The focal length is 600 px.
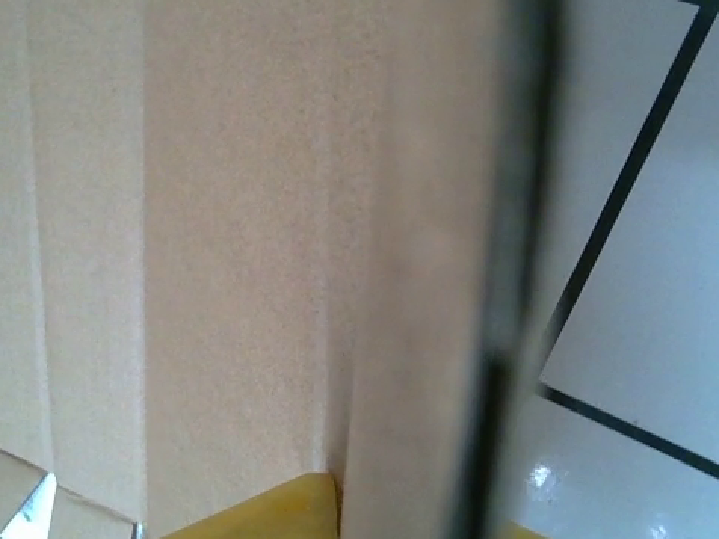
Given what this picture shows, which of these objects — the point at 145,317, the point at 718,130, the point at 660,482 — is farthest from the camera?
the point at 145,317

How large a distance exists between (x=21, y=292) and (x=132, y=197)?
7.1 cm

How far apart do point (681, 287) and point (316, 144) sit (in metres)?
0.10

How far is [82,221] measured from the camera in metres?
0.20

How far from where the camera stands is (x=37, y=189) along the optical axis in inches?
8.29

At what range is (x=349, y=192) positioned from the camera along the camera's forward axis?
0.531 feet

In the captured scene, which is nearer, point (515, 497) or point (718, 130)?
point (718, 130)

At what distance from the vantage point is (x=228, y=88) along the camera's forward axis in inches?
6.78

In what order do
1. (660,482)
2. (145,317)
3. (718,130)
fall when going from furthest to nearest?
(145,317)
(660,482)
(718,130)

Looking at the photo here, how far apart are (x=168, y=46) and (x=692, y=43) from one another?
0.14 m

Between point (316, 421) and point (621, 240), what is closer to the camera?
point (621, 240)

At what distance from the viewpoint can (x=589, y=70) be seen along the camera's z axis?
0.14 metres

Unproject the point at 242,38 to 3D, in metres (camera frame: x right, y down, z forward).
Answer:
(-0.033, -0.065, 0.168)

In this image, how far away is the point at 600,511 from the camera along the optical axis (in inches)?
6.54

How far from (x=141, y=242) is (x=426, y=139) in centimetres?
10.9

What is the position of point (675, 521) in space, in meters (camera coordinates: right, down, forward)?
(0.084, 0.067, 0.159)

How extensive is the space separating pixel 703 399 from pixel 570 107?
0.259 ft

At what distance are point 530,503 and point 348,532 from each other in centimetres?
12.1

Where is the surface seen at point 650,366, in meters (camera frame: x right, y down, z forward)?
(0.073, 0.024, 0.152)

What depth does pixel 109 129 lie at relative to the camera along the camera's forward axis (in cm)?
19.2

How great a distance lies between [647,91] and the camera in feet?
0.45

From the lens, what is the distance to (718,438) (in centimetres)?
15.0
